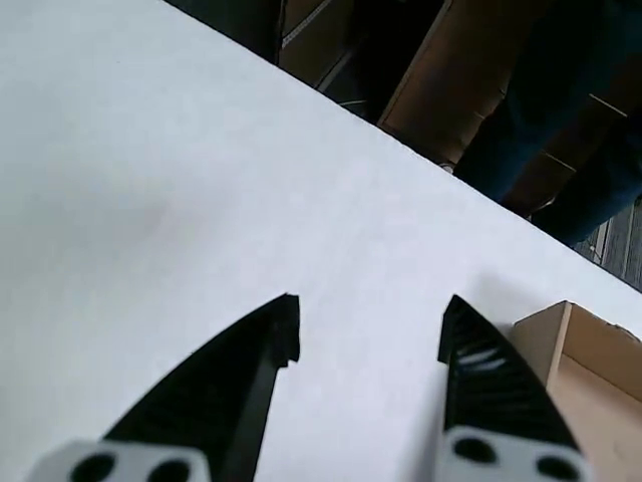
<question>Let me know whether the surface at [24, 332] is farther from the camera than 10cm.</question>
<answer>yes</answer>
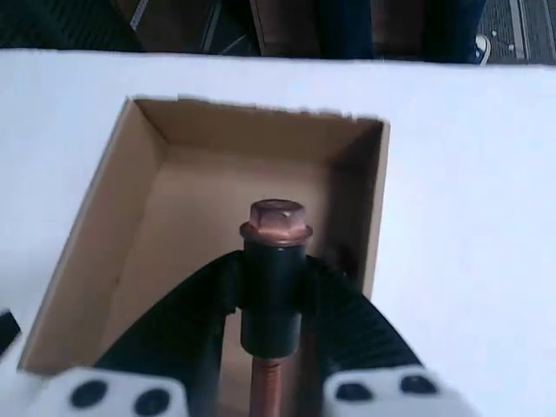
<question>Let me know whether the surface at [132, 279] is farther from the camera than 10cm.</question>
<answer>yes</answer>
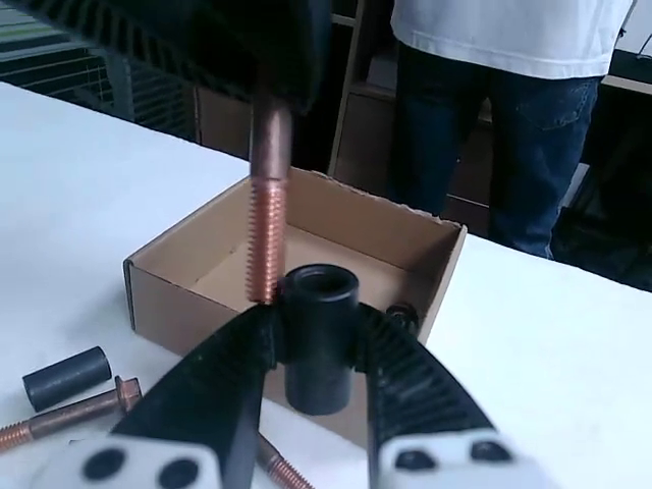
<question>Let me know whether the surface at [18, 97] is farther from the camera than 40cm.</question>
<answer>yes</answer>
